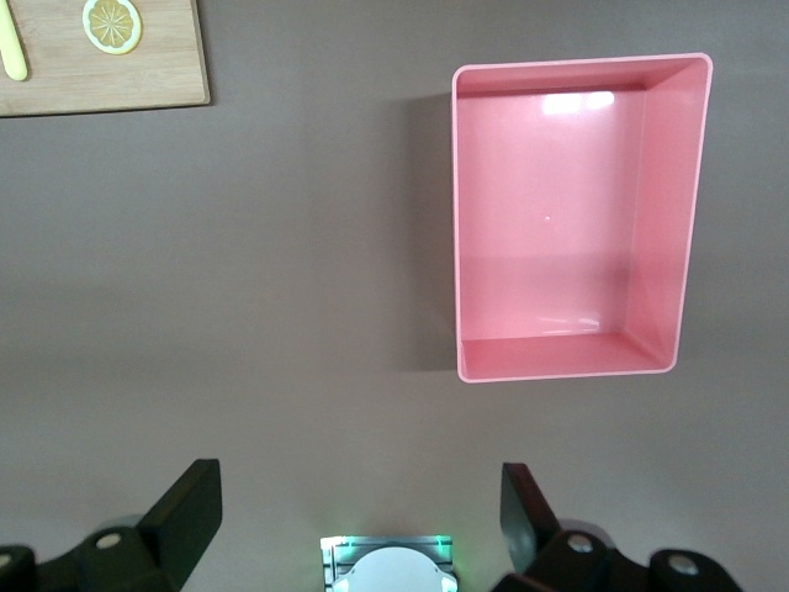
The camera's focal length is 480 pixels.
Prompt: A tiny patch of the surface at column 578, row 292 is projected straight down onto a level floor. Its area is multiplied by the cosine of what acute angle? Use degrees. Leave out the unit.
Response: 0

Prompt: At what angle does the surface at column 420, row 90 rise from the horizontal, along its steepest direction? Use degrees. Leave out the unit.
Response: 0

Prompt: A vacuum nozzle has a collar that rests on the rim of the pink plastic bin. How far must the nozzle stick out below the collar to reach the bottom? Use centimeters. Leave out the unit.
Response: 9.5

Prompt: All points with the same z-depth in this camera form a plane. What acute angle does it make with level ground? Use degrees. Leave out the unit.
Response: 16

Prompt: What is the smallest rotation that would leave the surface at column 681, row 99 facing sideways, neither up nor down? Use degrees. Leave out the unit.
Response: 4

